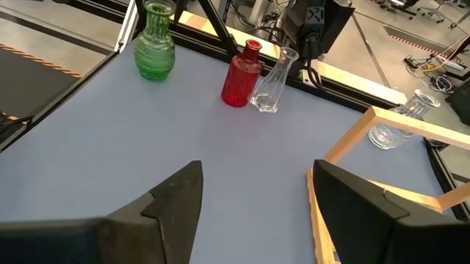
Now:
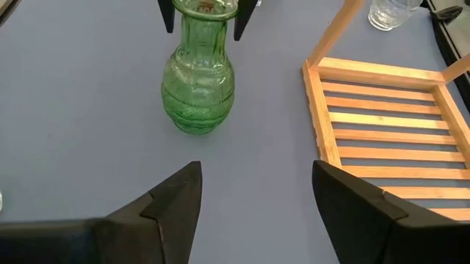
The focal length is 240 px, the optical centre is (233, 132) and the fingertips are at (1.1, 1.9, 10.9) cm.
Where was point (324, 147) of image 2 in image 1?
[322, 260]
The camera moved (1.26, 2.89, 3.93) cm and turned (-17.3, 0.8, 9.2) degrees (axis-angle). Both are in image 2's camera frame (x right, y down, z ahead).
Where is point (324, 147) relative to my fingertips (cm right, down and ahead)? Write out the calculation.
Same point in image 1: (322, 260)
Lens distortion: small, but there's too little parallax to triangulate reliably
Estimated depth ≈ 30.0 cm
Right of the camera = (x - centre x) * depth / focal length = (324 - 233) * 30.0 / 240 = 11.4 cm
Down from the camera = (y - centre y) * depth / focal length = (147 - 132) * 30.0 / 240 = 1.9 cm
From the fingertips = (right, down, depth) - fingertips = (11.4, 1.9, 30.0) - (1.1, 1.9, 10.9) = (10.3, 0.0, 19.1) cm
Is that point where the fingertips would close? no
